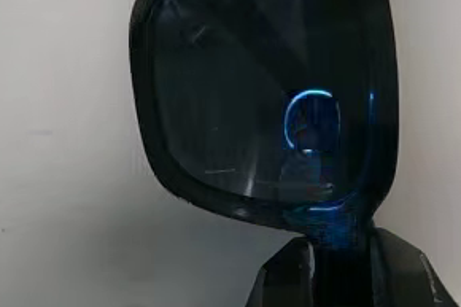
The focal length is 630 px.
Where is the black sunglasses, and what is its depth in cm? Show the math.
Position in the image: (267, 66)
Opposite edges: (134, 88), (395, 45)
Span in the image = sqrt((395 - 134)^2 + (88 - 45)^2) = 265 px
Physical span: about 5.3 cm
Distance = focal length * physical span / span in the image = 630 * 5.3 / 265 = 12.6 cm
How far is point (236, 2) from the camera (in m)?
0.12
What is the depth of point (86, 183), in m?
0.15
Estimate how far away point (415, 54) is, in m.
0.17
